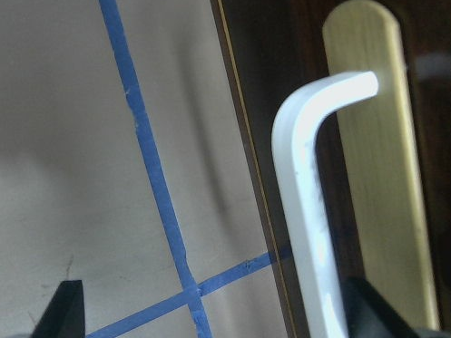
how much sideways and how much vertical for the gripper to target the white bar handle at (x=306, y=108)
(in cm) Positive means right and up.
[3.0, 6.9]

depth from camera for the white bar handle at (x=306, y=108)
(in cm)
13.9

